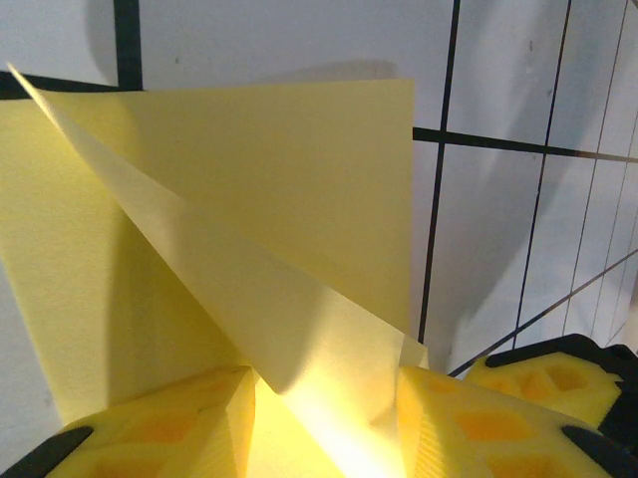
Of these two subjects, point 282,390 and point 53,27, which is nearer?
point 53,27

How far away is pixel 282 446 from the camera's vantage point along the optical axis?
108 mm

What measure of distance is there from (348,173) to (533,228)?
0.149 m

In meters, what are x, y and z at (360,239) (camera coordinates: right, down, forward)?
(0.012, -0.001, 0.114)

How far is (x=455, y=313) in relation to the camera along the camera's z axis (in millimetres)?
164

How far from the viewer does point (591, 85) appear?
9.02 inches

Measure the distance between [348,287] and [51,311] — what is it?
7.2cm

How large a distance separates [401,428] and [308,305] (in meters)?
0.036

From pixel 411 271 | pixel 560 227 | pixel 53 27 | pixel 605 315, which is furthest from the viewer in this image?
pixel 605 315

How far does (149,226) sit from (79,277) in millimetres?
14

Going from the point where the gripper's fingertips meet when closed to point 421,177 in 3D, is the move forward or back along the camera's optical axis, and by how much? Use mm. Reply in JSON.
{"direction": "forward", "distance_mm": 35}

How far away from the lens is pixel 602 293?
368 millimetres

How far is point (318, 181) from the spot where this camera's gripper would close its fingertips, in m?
0.049

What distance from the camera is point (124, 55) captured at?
64 millimetres

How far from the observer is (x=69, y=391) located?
6.8 centimetres

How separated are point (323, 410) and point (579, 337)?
4.14 inches

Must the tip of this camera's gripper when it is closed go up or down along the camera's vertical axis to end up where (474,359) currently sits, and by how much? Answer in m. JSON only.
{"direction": "down", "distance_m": 0.023}

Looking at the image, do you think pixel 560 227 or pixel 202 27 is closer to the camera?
pixel 202 27

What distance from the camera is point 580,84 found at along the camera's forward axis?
0.217 meters

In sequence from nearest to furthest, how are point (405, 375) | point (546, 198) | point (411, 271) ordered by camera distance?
point (405, 375), point (411, 271), point (546, 198)

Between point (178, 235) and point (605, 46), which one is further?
point (605, 46)

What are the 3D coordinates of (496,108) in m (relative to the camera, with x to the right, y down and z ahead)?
(0.071, -0.053, 0.155)

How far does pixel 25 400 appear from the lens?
0.064 meters

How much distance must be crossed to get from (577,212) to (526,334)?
92 mm

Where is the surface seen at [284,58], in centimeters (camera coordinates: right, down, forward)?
(-0.7, -4.0, 8.5)

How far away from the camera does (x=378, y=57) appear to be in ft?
0.343

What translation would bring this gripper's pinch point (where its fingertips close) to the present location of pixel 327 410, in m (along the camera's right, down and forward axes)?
(0.001, 0.008, 0.003)
